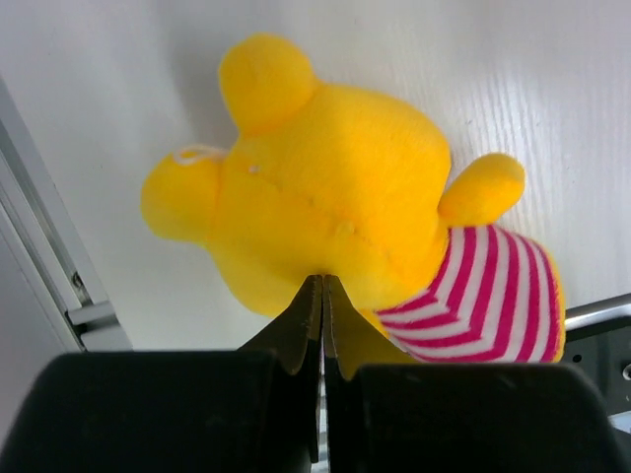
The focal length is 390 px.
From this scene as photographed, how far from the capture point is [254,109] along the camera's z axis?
0.147 meters

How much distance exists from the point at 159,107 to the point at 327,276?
0.452ft

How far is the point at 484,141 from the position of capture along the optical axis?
0.716ft

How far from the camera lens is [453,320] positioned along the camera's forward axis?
0.537 feet

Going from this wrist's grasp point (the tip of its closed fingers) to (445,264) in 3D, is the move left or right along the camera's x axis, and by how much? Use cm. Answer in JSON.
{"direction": "right", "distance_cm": 5.3}

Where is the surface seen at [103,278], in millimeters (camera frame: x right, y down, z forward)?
(-133, 25, 233)

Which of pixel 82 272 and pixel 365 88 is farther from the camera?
pixel 82 272

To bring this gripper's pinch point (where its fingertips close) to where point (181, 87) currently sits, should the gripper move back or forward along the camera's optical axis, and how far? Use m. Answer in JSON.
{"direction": "forward", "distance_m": 0.054}

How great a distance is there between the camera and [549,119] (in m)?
0.216

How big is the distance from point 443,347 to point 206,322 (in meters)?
0.149

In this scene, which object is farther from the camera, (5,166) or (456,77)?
(5,166)

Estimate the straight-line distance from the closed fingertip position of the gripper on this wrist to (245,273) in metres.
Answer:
0.031

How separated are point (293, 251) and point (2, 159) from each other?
0.665 feet

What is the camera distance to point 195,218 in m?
0.150

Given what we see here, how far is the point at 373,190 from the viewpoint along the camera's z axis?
14.7cm

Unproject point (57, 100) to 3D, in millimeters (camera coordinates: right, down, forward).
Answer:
(-140, -73, 203)

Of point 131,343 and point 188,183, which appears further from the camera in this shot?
point 131,343

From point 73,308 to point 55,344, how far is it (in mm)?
28

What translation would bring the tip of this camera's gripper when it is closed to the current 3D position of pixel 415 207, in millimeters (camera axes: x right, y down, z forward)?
(37, -31, 5)

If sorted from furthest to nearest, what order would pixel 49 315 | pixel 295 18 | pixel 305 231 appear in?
1. pixel 49 315
2. pixel 295 18
3. pixel 305 231

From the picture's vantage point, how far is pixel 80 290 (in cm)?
24.6

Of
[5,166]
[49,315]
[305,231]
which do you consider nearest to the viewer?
[305,231]

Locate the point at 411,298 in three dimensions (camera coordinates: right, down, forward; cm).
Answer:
(3.8, 2.6, 16.1)

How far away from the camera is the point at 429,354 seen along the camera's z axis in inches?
6.46

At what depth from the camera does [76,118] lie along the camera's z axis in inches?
8.12

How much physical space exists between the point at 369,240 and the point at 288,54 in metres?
0.077
